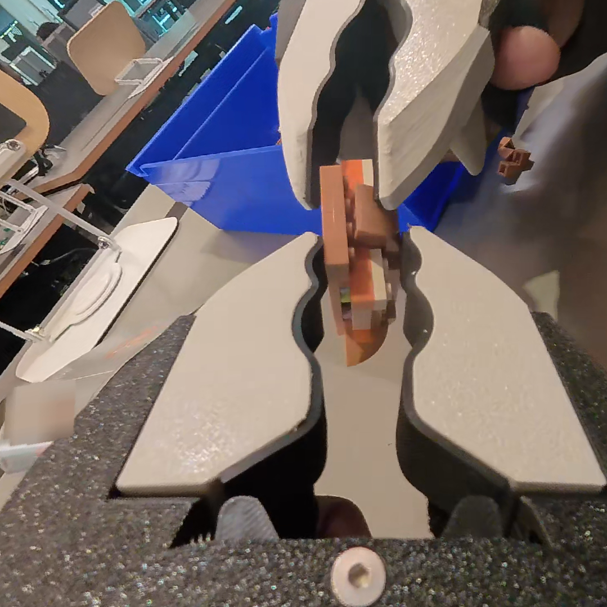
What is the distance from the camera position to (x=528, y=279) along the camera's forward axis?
0.728 ft

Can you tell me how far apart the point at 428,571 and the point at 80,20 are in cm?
302.7

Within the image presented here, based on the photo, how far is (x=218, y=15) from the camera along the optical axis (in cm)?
203.3

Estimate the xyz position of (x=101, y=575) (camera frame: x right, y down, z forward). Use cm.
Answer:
(-2.3, 3.1, 6.0)

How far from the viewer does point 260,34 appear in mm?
478

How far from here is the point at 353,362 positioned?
0.146m

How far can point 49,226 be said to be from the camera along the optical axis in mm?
1660

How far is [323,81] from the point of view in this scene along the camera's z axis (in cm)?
13.8

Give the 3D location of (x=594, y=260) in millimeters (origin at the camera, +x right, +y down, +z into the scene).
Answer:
(145, -22, 204)

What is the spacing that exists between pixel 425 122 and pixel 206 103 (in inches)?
15.65

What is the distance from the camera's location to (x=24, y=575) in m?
0.061

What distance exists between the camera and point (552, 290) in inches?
8.30

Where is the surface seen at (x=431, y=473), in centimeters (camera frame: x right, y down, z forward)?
(2.1, 2.6, 7.2)

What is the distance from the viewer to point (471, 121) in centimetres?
14.3
